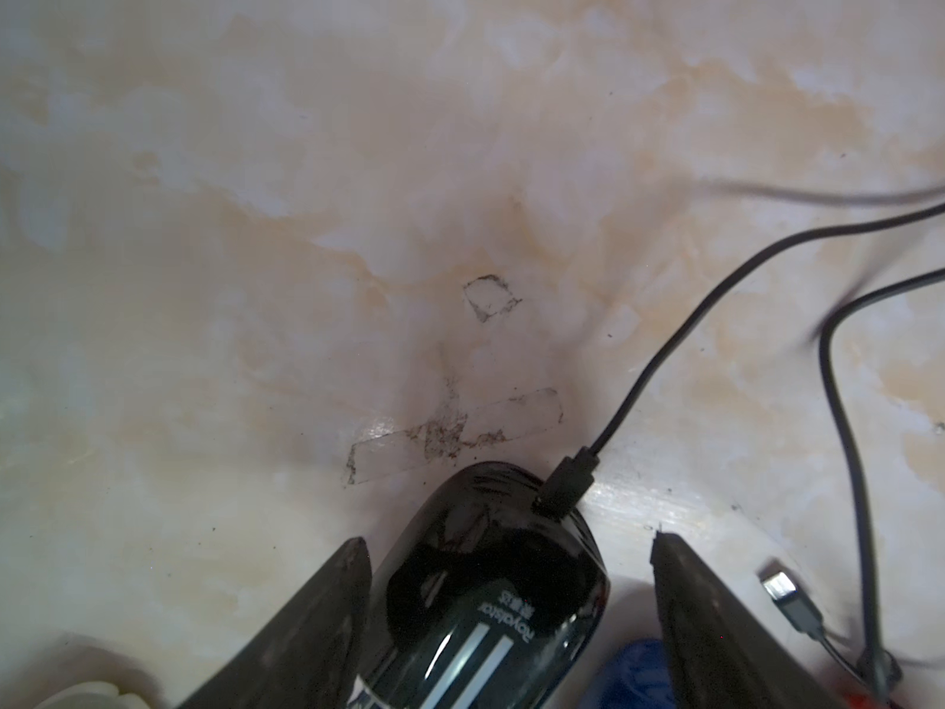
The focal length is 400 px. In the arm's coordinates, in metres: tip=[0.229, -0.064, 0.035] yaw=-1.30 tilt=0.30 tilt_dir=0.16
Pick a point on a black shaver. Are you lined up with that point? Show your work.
Black shaver: at (487, 589)
Where the gripper would land: (506, 566)
Error right in the picture: about -0.004 m
Error up in the picture: about -0.002 m
Picture right, in the arm's axes = (cos(yaw), sin(yaw)) = (cos(-1.30), sin(-1.30)) = (0.267, -0.964)
Picture up, in the arm's axes = (-sin(yaw), cos(yaw)) = (0.964, 0.267)
Move = error right * picture right + error up * picture up = -0.004 * (0.267, -0.964) + (-0.002) * (0.964, 0.267) = (-0.003, 0.003) m
Target = tip + move = (0.229, -0.064) + (-0.003, 0.003) = (0.226, -0.061) m
Distance to move = sqrt((-0.003)^2 + 0.003^2) = 0.004 m
Lined up (within 0.02 m)? 0.004 < 0.02, so yes
